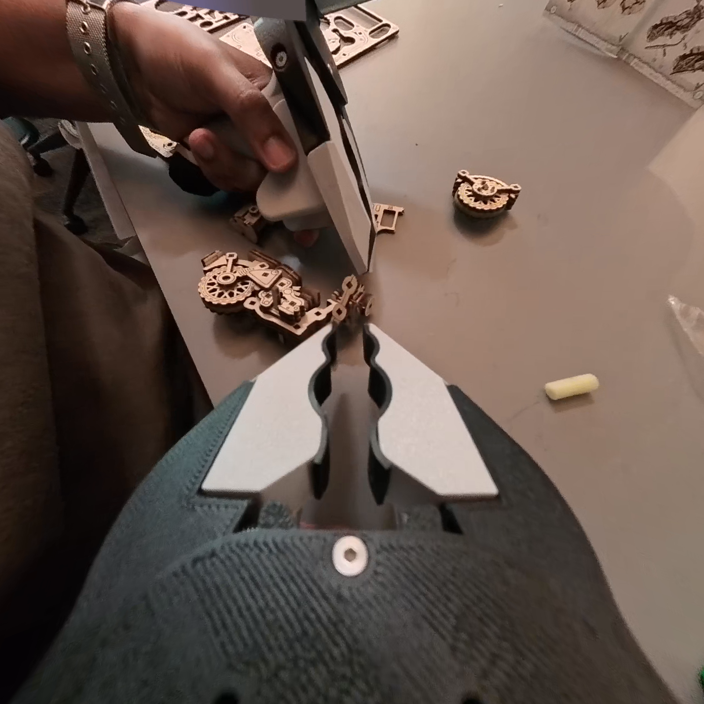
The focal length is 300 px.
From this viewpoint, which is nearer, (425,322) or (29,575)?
(29,575)

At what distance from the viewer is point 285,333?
17.3 cm

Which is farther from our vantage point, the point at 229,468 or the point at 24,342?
the point at 24,342

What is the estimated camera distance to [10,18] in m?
0.166

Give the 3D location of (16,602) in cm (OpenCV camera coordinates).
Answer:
(-12.5, 9.3, 11.0)

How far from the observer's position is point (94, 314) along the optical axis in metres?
0.165

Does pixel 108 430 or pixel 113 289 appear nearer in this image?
pixel 108 430

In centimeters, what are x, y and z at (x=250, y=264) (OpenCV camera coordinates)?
(-6.6, -5.7, 19.1)

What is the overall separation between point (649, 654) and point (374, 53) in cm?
46.6

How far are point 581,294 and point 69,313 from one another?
30.0 centimetres

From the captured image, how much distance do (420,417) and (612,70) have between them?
0.403 m

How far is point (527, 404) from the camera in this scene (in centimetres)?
16.9

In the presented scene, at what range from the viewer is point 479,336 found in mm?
184

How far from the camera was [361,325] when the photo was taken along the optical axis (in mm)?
188

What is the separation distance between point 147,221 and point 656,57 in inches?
17.80

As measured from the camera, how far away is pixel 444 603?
0.147 feet

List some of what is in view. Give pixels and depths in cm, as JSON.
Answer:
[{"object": "separate wooden wheel assembly", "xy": [486, 194], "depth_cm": 19.8}, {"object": "cream cylinder", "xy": [571, 385], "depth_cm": 16.3}, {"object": "wooden model", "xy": [251, 293], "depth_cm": 17.5}, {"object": "grey table", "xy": [495, 285], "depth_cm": 19.7}]

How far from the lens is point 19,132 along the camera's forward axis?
4.016 feet
